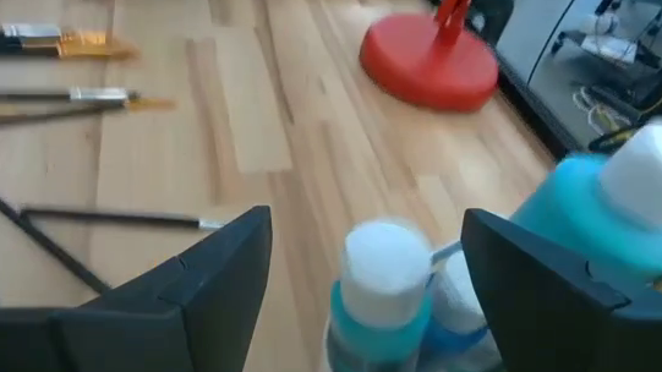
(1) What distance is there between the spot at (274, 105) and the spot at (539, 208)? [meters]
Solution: 0.249
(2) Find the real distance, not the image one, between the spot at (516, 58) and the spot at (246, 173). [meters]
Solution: 2.452
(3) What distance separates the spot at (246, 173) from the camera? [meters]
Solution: 0.294
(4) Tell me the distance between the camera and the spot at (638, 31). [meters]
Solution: 2.606
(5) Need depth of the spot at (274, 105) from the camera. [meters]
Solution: 0.346
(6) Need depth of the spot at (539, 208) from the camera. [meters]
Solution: 0.146
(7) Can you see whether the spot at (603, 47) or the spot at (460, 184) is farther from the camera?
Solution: spot at (603, 47)
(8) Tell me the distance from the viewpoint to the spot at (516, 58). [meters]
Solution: 2.315
